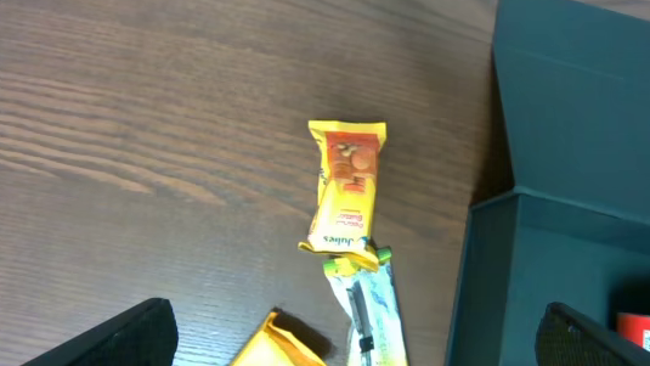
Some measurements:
If you cropped rows off the bottom of the photo one at a time, which of the yellow cracker packet at (349,142) or the small yellow packet at (273,364) would disappear first?
A. the yellow cracker packet
B. the small yellow packet
B
In a Cartesian frame with y pointing up over the image, would subtracting the y of the small yellow packet at (273,364) from the y of the yellow cracker packet at (349,142) give a negative or positive number?
A. negative
B. positive
B
